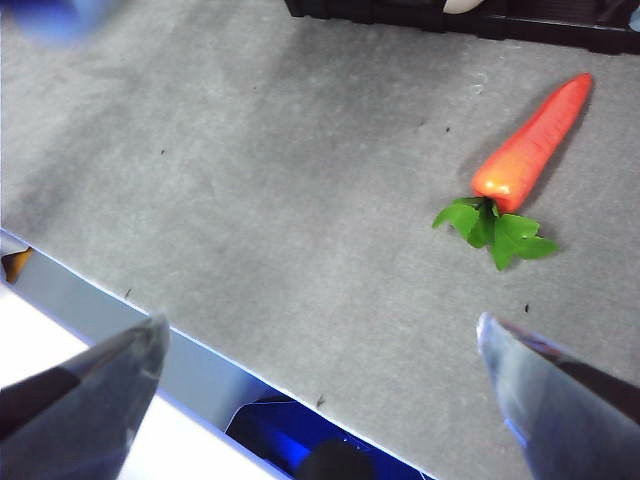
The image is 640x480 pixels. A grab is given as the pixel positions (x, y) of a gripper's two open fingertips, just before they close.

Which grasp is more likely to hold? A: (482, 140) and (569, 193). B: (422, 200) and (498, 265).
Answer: A

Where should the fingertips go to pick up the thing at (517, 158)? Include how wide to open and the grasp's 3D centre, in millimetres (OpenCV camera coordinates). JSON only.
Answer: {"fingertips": [[496, 143], [560, 178]], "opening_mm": 57, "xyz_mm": [155, -61, 353]}

